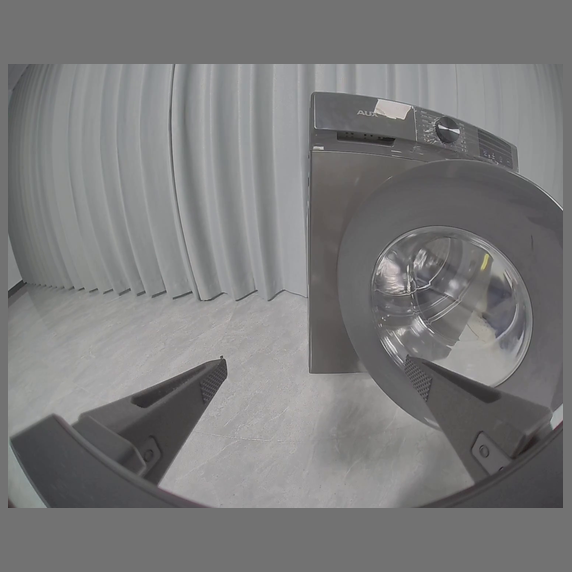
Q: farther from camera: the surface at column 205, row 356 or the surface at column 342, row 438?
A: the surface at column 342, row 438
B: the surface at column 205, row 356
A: B
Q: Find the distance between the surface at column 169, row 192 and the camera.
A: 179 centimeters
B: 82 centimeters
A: B
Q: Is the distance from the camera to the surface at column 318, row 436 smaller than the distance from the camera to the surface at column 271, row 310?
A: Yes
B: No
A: A
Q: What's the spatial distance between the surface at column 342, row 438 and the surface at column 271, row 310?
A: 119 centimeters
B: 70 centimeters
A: B
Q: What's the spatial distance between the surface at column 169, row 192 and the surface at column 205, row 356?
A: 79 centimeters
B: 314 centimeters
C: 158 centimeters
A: A
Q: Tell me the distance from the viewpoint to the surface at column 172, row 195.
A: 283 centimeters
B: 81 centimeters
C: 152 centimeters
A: B
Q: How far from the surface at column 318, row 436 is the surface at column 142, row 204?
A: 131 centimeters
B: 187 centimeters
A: A
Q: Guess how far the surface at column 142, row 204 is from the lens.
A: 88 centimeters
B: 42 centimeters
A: A
